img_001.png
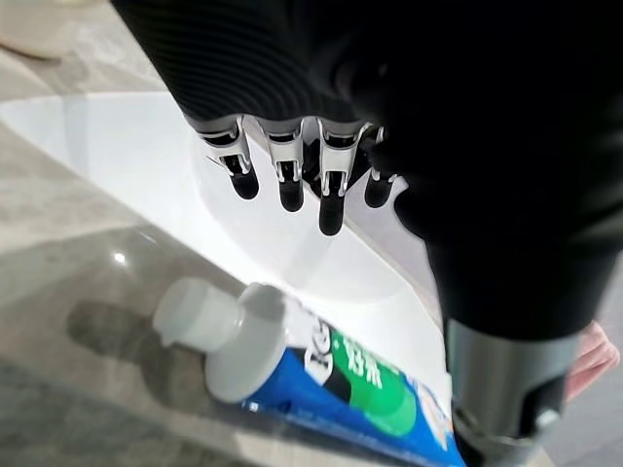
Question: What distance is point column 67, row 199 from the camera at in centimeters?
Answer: 12.2

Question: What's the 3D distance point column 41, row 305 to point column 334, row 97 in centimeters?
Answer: 11.2

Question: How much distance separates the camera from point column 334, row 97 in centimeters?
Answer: 7.2

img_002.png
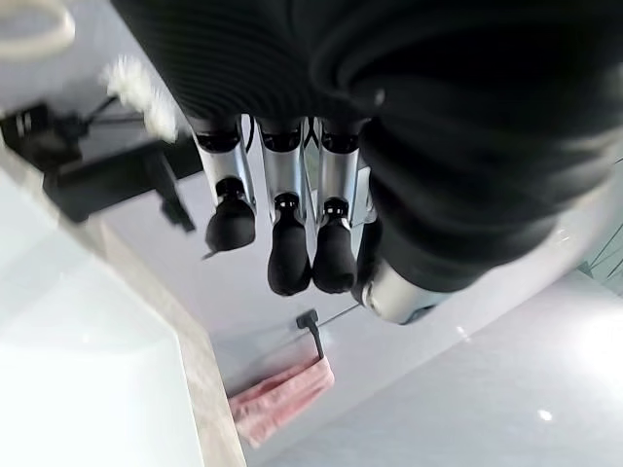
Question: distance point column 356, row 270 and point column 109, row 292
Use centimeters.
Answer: 37.4

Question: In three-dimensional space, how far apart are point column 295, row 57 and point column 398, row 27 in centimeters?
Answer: 2.9

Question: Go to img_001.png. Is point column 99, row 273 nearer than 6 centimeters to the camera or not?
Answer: No.

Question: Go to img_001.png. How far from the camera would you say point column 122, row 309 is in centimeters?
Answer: 12.0

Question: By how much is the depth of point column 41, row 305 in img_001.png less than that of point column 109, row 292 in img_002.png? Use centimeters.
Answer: 27.9

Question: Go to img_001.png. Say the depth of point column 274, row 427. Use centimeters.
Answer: 14.9

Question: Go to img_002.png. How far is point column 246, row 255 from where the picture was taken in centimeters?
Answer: 63.2

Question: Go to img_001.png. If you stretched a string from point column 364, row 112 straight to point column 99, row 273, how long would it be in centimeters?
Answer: 11.6

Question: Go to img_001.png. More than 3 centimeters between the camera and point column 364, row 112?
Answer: Yes.

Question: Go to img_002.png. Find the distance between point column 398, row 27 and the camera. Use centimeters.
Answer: 4.3

